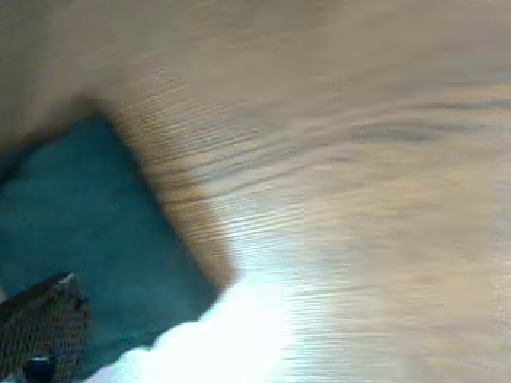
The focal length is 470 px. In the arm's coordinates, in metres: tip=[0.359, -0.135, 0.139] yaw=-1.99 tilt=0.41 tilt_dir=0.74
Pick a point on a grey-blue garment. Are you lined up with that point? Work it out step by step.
Grey-blue garment: at (63, 214)
Where the gripper would land: (416, 124)
Gap right in the picture ≈ -0.218 m
Gap up in the picture ≈ -0.080 m
Picture right, in the arm's axes = (cos(yaw), sin(yaw)) = (cos(-1.99), sin(-1.99)) = (-0.407, -0.913)
Picture up, in the arm's axes = (-sin(yaw), cos(yaw)) = (0.913, -0.407)
Move = gap right × picture right + gap up × picture up = -0.218 × (-0.407, -0.913) + (-0.080) × (0.913, -0.407) = (0.016, 0.232) m
Goal = tip + move = (0.359, -0.135) + (0.016, 0.232) = (0.375, 0.097) m
Distance to move = √(0.016² + 0.232²) = 0.233 m
Lined up (within 0.02 m)? 0.233 ≥ 0.02, so no
